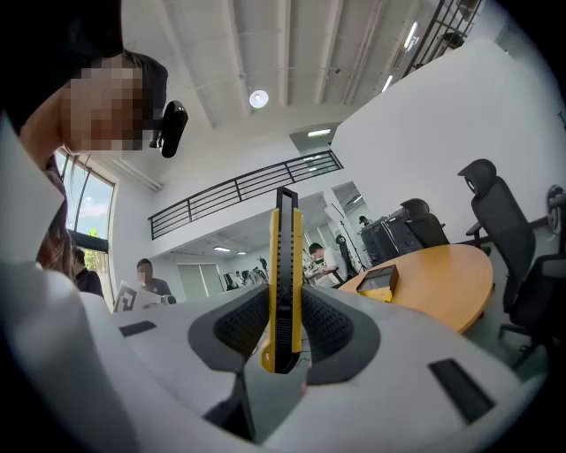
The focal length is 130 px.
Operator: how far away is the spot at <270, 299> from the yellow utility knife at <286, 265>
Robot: approx. 32 millimetres
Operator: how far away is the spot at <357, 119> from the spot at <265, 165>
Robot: approx. 2802 millimetres
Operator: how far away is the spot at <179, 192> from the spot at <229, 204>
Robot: approx. 1999 millimetres
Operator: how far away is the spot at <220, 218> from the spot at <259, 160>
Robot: approx. 2163 millimetres
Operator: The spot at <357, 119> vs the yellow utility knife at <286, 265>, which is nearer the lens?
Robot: the yellow utility knife at <286, 265>
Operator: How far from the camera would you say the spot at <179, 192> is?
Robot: approx. 3696 millimetres
